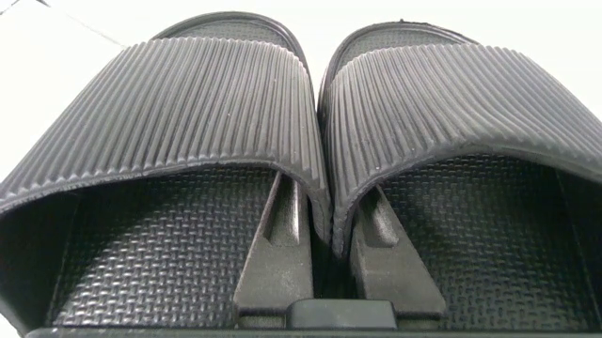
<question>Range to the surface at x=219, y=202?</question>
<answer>106mm.</answer>
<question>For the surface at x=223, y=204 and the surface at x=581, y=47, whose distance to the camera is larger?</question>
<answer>The surface at x=581, y=47.</answer>
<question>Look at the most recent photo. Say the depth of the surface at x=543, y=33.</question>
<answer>311mm.</answer>
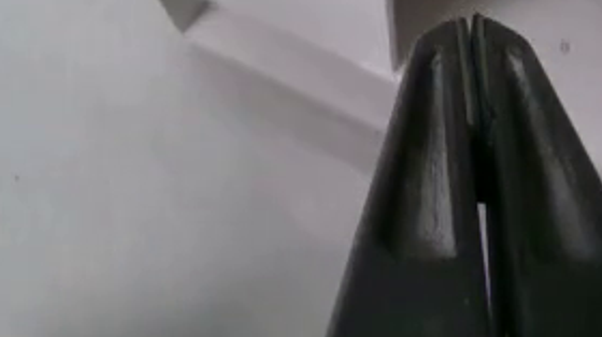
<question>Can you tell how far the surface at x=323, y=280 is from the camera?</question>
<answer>736mm.</answer>
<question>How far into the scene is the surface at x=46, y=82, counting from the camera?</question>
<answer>876mm.</answer>
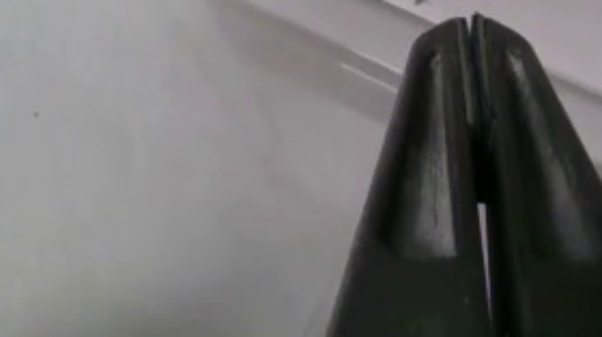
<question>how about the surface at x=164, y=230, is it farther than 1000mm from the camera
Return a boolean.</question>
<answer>False</answer>
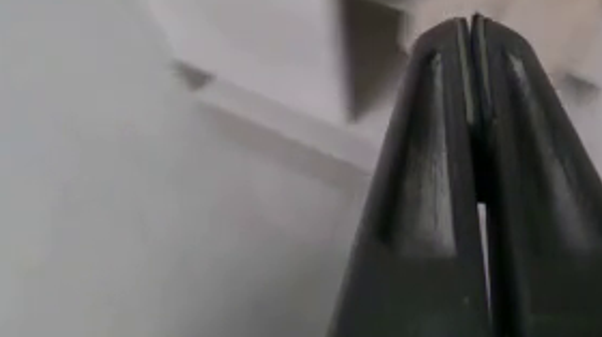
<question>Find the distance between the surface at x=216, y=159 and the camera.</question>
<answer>1134mm.</answer>
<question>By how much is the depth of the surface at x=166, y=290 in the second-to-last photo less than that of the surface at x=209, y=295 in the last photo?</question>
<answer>330mm.</answer>
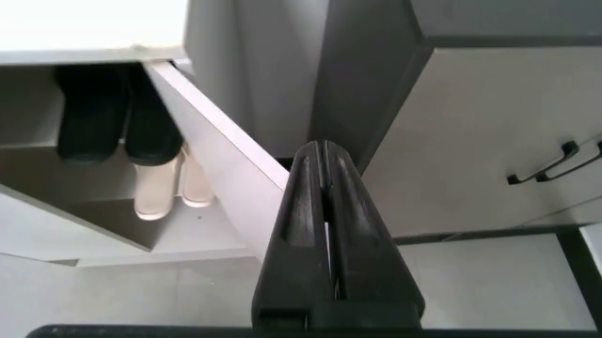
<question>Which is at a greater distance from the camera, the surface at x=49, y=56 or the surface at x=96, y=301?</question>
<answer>The surface at x=96, y=301.</answer>
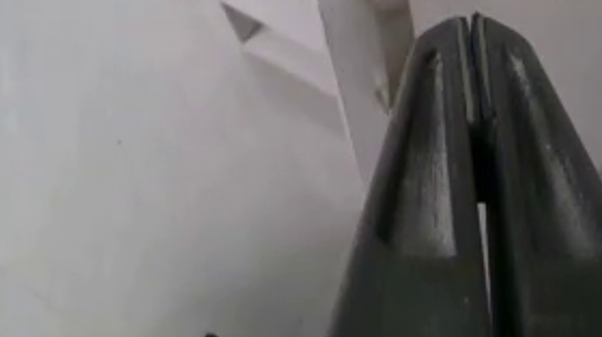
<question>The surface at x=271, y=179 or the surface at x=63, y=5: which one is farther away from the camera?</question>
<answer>The surface at x=63, y=5.</answer>
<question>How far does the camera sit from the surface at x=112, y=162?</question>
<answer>1133mm.</answer>
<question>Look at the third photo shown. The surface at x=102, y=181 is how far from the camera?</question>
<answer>819mm.</answer>
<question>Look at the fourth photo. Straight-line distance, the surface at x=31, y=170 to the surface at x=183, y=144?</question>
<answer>248mm.</answer>
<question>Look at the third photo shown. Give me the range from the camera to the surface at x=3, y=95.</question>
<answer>873mm.</answer>
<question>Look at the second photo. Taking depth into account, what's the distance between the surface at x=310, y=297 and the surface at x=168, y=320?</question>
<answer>147mm.</answer>
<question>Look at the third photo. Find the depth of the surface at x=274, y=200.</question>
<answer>766mm.</answer>
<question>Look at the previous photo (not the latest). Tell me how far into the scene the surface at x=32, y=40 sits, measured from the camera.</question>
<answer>240mm.</answer>
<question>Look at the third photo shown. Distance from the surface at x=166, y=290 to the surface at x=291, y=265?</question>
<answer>130mm.</answer>
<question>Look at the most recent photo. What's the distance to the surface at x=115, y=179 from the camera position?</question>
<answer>1127mm.</answer>
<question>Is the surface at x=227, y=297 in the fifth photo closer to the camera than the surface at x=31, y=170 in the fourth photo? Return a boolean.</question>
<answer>True</answer>
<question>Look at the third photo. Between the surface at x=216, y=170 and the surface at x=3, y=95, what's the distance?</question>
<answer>278mm.</answer>
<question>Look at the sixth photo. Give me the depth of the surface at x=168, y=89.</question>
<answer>1135mm.</answer>
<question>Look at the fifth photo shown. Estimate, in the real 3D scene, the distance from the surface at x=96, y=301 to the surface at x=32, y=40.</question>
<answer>921mm.</answer>
